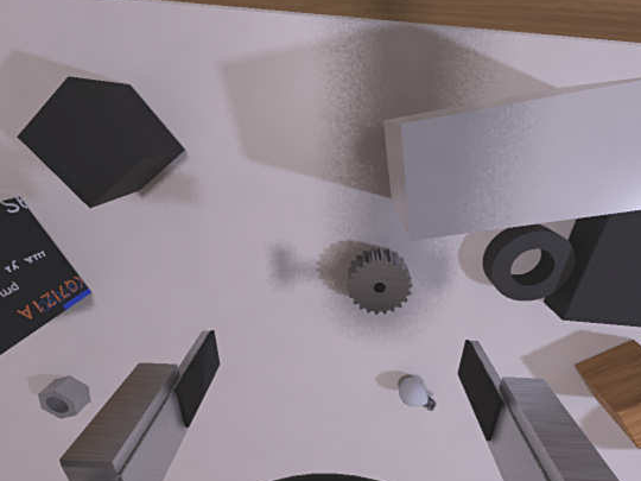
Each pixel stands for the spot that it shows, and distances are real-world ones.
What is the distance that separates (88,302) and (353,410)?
0.291m

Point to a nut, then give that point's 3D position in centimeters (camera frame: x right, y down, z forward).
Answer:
(67, 392), at (-27.1, 16.5, 33.9)

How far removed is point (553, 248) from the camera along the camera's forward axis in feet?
0.740

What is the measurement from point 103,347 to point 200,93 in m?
0.278

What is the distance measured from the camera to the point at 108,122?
0.190 m

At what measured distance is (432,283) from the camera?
0.267 metres

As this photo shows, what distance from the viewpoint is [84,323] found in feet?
1.055

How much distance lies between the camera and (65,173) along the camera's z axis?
0.204 meters

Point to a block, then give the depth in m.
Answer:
(533, 157), 0.140 m

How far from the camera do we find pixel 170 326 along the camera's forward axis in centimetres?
31.2

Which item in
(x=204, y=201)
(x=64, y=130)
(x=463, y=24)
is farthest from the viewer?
(x=463, y=24)

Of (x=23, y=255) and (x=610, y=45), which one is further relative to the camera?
(x=23, y=255)

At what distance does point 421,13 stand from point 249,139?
679 mm

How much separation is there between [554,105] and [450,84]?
0.093 m

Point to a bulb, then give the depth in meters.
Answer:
(416, 394), 0.286 meters

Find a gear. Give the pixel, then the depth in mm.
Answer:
(379, 272), 243 mm

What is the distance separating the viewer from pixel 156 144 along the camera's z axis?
0.710 ft

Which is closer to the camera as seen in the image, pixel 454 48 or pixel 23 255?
pixel 454 48

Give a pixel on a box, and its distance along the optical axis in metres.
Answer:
(5, 282), 0.244 metres

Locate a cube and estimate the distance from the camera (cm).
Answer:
(100, 139), 19.3 cm

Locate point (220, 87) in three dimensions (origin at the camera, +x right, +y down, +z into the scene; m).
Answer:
(-0.070, -0.107, 0.227)

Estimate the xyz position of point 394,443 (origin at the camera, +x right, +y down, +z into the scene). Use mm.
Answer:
(87, 235, 347)

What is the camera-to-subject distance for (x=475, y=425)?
32.5cm
